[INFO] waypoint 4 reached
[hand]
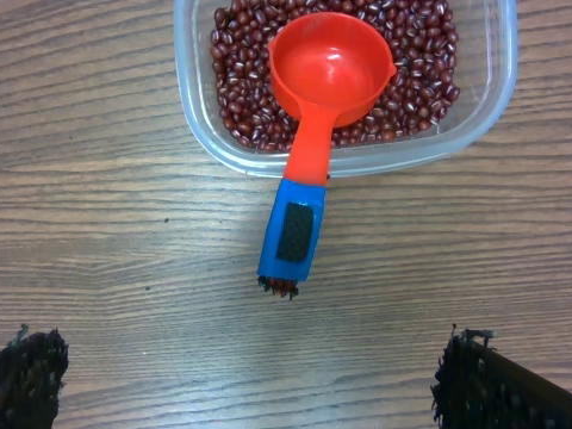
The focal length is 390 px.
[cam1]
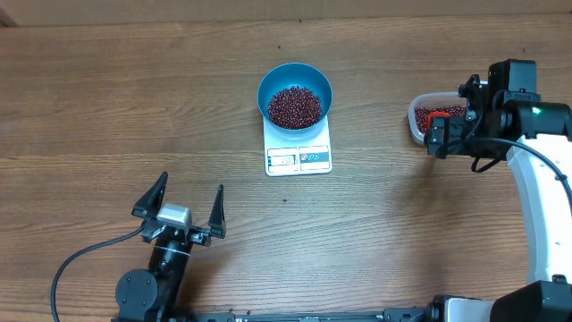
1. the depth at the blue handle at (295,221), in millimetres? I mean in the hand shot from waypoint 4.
175 mm
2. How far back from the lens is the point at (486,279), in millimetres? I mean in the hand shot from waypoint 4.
272 mm
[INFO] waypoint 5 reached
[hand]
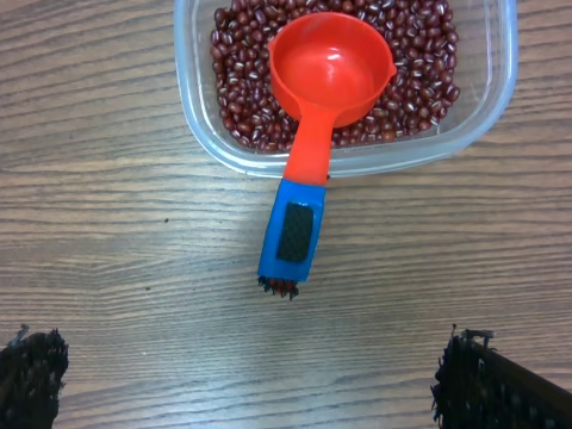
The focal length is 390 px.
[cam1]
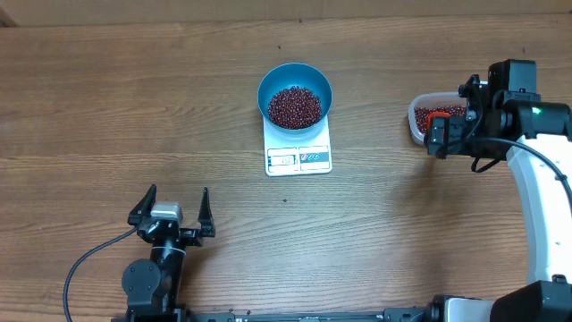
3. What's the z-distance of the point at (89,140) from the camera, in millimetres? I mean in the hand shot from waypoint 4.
258 mm
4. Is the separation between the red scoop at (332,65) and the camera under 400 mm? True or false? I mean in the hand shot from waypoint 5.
true
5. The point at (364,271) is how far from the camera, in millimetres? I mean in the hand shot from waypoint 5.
270 mm
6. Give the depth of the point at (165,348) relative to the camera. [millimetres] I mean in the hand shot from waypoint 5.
274 mm
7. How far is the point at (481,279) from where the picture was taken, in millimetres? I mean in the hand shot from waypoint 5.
272 mm
